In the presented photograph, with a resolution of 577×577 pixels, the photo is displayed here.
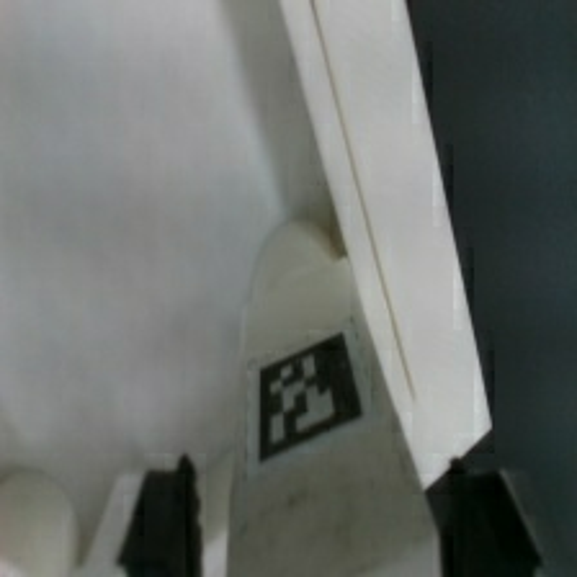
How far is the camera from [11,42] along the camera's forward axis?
0.121 meters

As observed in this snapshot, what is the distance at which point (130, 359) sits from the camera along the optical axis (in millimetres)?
146

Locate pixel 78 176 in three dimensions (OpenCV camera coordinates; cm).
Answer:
(-6.9, -1.9, 13.1)

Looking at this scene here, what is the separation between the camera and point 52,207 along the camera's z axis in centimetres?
13.2

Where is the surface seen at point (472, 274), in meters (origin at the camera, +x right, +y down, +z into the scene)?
(0.067, -0.002, 0.152)

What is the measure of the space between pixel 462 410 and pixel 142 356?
0.109 meters

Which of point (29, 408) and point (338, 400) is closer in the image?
point (338, 400)

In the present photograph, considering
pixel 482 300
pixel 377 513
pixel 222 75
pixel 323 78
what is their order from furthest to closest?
pixel 482 300
pixel 222 75
pixel 323 78
pixel 377 513

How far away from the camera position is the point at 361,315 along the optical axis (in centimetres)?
9.8

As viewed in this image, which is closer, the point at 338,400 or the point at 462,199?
the point at 338,400

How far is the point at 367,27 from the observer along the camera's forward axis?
4.06 inches

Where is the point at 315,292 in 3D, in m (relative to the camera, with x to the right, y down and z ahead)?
(0.006, 0.001, 0.110)

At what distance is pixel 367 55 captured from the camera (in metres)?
0.105

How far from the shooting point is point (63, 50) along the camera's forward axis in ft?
0.403

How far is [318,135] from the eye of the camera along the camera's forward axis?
0.109 meters

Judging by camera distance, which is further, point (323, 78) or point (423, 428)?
point (423, 428)

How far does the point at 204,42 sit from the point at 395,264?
0.227 feet

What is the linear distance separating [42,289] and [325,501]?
115 mm

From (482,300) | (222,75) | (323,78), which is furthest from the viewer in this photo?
(482,300)

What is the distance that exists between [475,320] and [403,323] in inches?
1.95

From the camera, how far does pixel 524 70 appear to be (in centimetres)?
13.7

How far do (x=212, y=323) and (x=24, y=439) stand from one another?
0.240ft

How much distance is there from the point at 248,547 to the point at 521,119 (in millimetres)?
126
